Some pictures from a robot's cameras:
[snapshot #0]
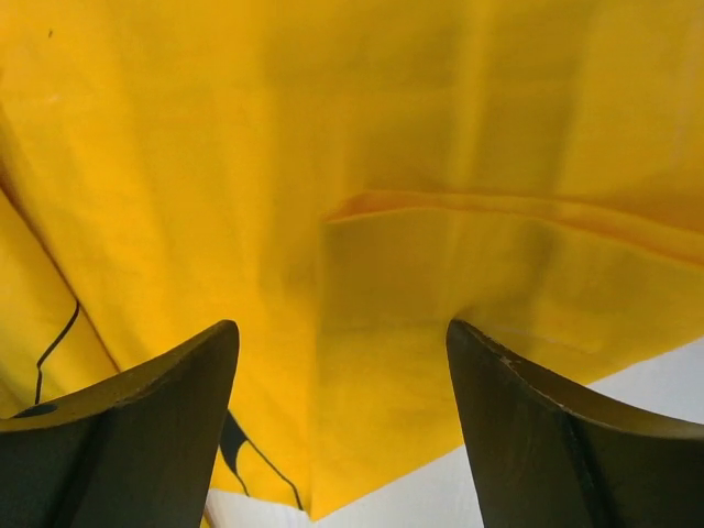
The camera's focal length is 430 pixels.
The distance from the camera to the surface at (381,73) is 11.9 centimetres.
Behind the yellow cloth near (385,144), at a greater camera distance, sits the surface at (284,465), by 8.1 centimetres.
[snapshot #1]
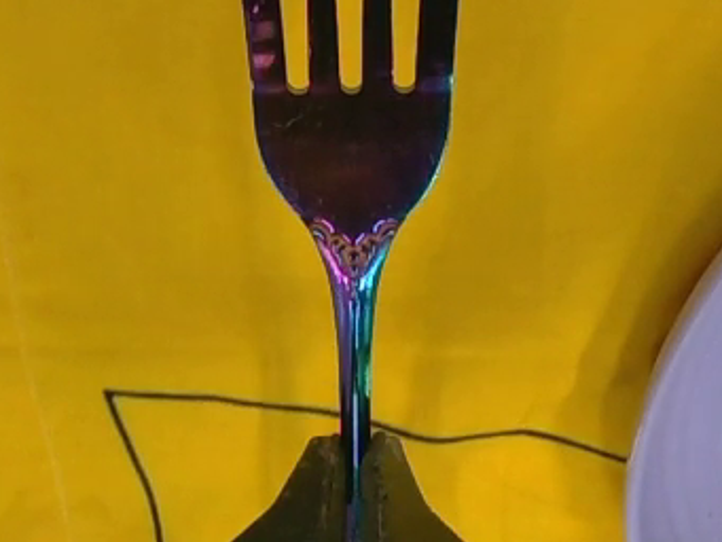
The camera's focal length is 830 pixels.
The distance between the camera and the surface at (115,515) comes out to 20.3 centimetres.
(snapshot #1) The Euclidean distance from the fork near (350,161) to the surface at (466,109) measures 5.1 centimetres.
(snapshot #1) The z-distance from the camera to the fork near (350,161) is 12.1 centimetres.
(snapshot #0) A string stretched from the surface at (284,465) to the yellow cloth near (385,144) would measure 16.1 centimetres.
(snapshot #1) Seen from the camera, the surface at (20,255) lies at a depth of 17.5 centimetres.
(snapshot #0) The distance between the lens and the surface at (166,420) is 9.0 centimetres.
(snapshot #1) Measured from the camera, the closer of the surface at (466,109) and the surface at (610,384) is the surface at (466,109).
